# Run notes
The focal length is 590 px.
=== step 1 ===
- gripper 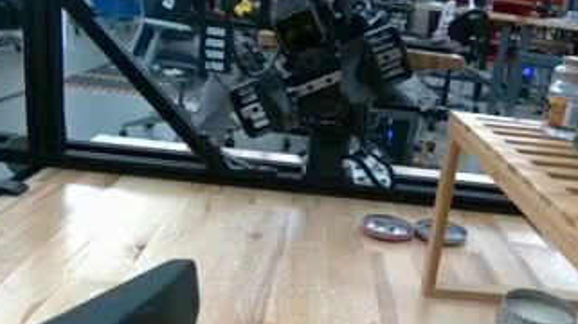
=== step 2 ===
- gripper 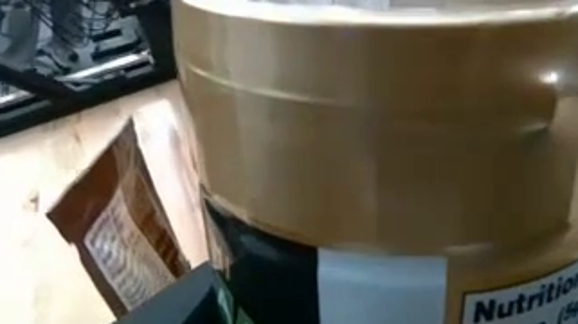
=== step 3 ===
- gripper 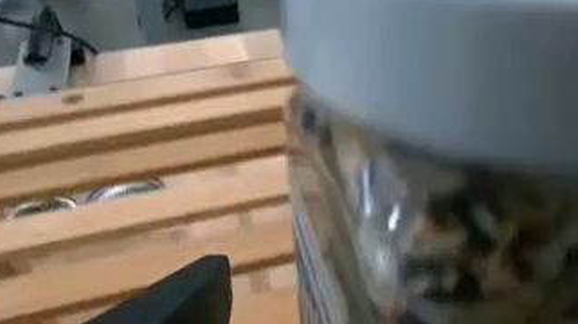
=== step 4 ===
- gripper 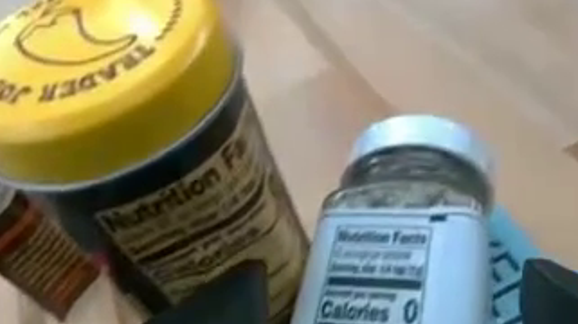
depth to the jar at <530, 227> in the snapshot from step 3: 4 centimetres.
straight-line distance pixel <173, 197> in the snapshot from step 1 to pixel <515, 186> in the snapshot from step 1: 47 centimetres.
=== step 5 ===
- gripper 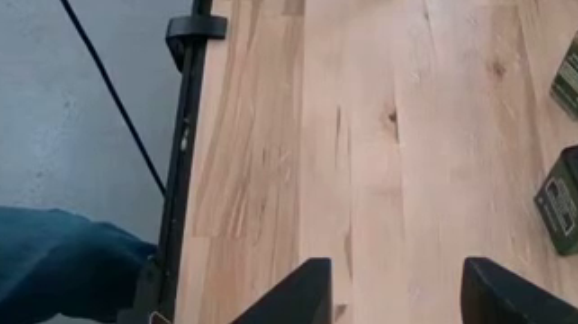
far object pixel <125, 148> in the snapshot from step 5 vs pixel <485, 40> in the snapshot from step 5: Pixel <125, 148> in the snapshot from step 5.
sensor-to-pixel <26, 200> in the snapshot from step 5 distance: 138 centimetres.
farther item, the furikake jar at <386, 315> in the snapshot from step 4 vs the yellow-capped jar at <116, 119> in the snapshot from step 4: The furikake jar.
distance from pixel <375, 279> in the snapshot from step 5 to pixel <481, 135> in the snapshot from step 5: 17 centimetres.
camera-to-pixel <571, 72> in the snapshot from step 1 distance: 41 centimetres.
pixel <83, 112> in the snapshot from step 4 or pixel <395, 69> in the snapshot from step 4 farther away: Pixel <395, 69> in the snapshot from step 4.
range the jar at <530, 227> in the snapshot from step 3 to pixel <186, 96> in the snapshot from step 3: 22 centimetres.
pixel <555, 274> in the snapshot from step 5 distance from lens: 45 centimetres.
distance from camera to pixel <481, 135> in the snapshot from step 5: 52 centimetres.
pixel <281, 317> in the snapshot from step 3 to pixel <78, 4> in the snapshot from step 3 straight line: 275 centimetres.
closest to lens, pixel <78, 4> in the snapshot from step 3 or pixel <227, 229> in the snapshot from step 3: Pixel <227, 229> in the snapshot from step 3.
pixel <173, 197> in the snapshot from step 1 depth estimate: 71 centimetres.
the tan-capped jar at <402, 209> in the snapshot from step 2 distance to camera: 6 centimetres.
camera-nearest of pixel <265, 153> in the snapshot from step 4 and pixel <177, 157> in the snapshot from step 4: Pixel <177, 157> in the snapshot from step 4.
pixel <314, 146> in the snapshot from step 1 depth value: 77 centimetres.
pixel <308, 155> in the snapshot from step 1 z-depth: 78 centimetres.
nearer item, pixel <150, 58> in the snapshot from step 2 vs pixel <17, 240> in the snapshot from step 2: Pixel <17, 240> in the snapshot from step 2.
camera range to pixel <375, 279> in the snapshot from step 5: 46 centimetres.
